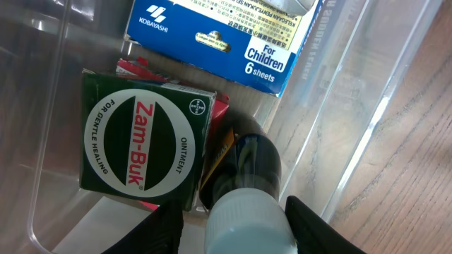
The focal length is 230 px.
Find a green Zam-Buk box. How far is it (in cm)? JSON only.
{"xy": [146, 119], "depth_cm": 10.8}
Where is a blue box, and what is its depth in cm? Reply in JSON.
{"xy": [234, 37], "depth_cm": 13.4}
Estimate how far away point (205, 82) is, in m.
0.170
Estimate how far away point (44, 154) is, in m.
0.179
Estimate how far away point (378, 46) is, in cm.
17.3
